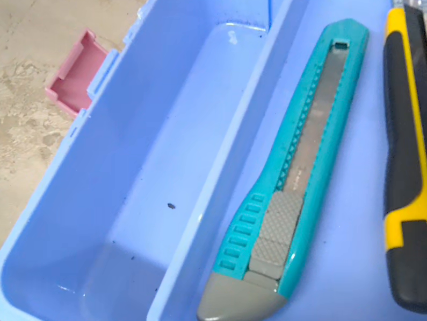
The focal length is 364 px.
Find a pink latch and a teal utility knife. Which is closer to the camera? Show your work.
Pink latch: at (77, 73), depth ≈ 22.6 cm
Teal utility knife: at (286, 188), depth ≈ 15.5 cm
Depths: 15.5 < 22.6
Answer: teal utility knife
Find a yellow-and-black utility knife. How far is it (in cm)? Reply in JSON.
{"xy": [419, 148], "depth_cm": 14.8}
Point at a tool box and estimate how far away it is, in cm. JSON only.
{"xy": [107, 177], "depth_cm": 23.3}
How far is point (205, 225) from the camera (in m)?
0.14
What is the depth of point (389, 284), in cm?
14.1
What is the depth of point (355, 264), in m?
0.15
